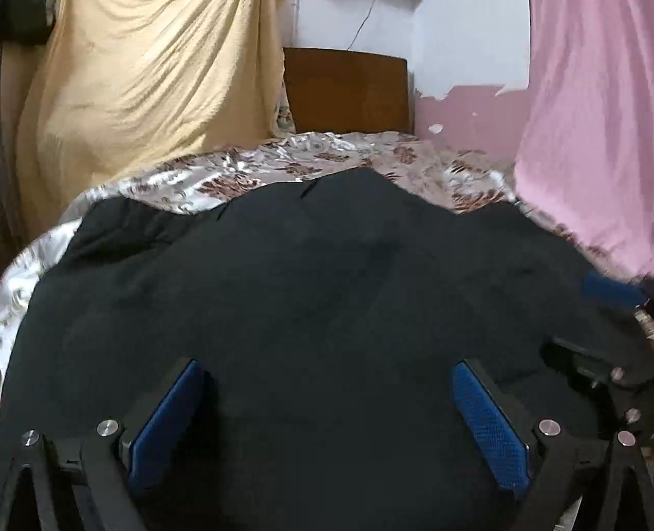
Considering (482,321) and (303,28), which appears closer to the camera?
(482,321)

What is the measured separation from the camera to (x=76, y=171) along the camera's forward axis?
2.581ft

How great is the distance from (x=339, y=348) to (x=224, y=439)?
0.216 ft

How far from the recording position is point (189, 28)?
0.954 meters

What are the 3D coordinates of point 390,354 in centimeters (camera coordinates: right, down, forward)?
(2.9, 4.1, 14.0)

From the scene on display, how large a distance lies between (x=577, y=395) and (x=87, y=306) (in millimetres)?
275

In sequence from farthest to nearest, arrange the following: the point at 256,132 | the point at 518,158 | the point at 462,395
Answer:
1. the point at 256,132
2. the point at 518,158
3. the point at 462,395

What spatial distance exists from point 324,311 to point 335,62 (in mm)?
1655

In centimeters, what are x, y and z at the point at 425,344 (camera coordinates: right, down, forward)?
(4.8, 3.8, 14.5)

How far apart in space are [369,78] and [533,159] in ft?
3.561

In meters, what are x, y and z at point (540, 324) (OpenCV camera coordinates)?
(0.129, 0.035, 0.157)

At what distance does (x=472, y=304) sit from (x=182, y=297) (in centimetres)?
16.2

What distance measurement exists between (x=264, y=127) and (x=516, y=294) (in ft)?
4.755

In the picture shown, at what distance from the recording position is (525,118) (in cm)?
93.9

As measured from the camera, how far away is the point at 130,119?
859 millimetres

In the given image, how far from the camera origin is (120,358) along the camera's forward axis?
0.123 m

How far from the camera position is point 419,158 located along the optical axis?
1044mm

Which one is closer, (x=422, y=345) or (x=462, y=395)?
(x=462, y=395)

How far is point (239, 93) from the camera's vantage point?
115.3cm

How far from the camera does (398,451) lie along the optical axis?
100mm

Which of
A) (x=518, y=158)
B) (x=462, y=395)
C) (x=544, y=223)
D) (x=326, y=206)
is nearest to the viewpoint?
(x=462, y=395)

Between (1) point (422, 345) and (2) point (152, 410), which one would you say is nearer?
(2) point (152, 410)

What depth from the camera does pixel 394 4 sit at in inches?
53.33
